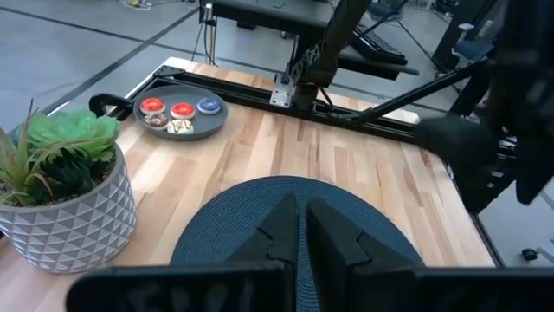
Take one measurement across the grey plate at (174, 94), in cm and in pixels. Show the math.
Physical size ≈ 19.4 cm
Edges: (133, 113), (228, 113)
Apparent size = 228 − 133 = 95 px
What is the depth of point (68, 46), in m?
2.530
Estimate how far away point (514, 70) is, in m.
0.232
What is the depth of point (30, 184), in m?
0.258
